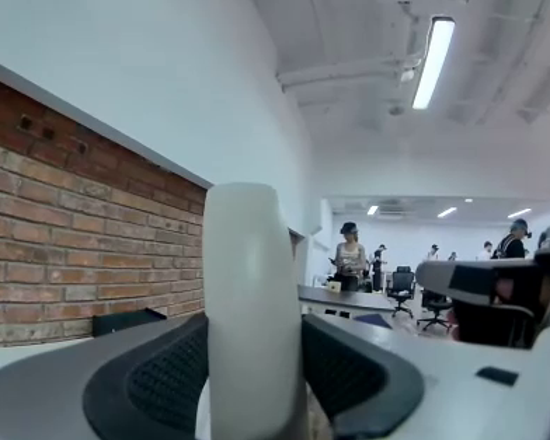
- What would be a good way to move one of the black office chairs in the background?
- Roll it gently by its backrest.
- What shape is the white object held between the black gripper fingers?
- It is a tall, upright form with a rounded top.
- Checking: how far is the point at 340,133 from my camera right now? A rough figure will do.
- 3.5 m
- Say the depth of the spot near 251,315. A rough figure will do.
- 0.1 m
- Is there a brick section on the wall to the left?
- Yes, the lower part of the left wall is brick.
